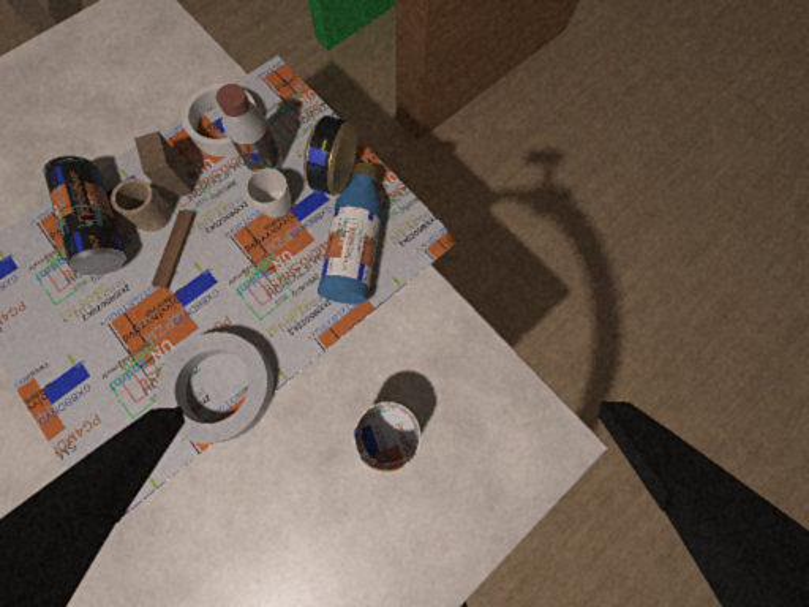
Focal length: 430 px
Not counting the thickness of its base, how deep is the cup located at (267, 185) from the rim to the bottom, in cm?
Approx. 4 cm.
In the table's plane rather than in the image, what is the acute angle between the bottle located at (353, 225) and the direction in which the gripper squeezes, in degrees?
Approx. 81 degrees.
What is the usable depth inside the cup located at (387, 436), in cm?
Approx. 6 cm.
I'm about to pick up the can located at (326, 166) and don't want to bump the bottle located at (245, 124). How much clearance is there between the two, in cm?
Approx. 5 cm.
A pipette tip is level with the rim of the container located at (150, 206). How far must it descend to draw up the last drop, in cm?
Approx. 4 cm.
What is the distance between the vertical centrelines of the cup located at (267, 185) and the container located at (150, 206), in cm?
Approx. 15 cm.
